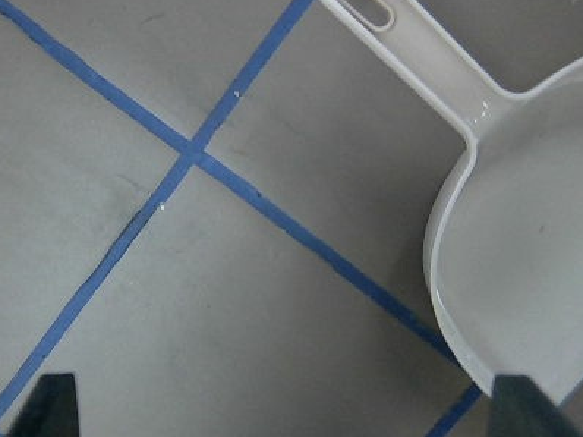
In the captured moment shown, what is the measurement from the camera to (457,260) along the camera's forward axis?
1.457 feet

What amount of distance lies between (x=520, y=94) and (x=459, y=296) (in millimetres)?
133

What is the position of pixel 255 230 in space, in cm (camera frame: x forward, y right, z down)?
(43.7, -2.3, 0.8)

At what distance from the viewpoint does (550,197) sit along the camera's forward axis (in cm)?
44.5

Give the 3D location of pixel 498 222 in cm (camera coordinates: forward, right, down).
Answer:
(44.5, 13.1, 0.3)

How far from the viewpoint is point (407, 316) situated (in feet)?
1.470

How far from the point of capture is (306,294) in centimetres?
44.2

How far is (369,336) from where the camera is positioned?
1.466 feet

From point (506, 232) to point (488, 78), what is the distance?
98 millimetres

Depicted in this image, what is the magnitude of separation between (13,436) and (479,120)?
38.4 centimetres

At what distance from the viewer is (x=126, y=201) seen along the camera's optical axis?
1.410 feet

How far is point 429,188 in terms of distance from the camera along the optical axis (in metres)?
0.445

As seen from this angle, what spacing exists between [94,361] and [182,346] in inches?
2.31

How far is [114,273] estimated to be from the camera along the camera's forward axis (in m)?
0.432

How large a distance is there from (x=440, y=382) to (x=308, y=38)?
0.237m

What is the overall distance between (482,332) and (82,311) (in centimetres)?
25.9

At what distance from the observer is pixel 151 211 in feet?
1.414

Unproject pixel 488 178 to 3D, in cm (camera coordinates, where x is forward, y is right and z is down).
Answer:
(44.5, 12.4, -2.5)
